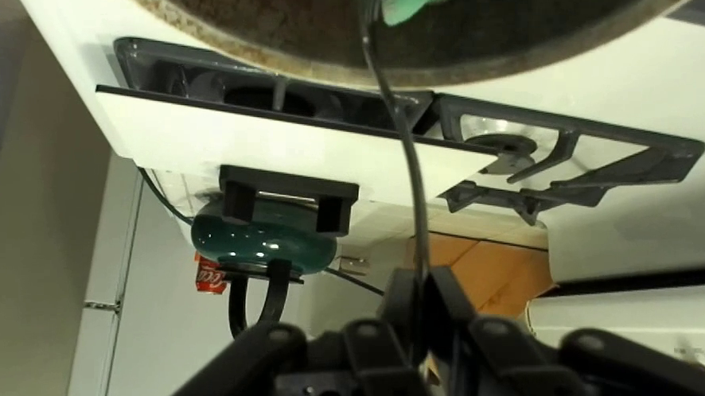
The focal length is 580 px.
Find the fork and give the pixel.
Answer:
[410,169]

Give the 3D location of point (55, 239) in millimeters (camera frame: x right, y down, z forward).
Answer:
(-1111, 156, 2112)

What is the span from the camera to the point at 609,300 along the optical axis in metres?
0.600

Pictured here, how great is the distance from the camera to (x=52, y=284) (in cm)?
207.1

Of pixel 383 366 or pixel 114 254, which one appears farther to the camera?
pixel 114 254

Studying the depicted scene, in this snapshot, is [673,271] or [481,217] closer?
[673,271]

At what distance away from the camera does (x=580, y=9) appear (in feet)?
0.582

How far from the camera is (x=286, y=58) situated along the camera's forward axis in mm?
200

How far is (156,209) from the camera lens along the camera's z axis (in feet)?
4.758

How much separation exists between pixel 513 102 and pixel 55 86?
7.366 feet

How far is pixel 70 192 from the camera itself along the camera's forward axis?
7.103 feet

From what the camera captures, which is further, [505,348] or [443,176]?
[443,176]

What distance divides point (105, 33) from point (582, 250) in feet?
1.910

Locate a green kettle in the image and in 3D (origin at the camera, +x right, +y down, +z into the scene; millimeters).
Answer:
[263,237], at (-119, 53, 771)

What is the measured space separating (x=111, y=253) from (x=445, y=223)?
0.936 m

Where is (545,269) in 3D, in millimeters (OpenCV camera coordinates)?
(285, 108, 882)

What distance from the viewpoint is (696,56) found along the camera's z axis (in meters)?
0.355

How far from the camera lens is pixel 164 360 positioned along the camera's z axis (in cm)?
136.6

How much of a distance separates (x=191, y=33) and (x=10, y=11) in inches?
98.06
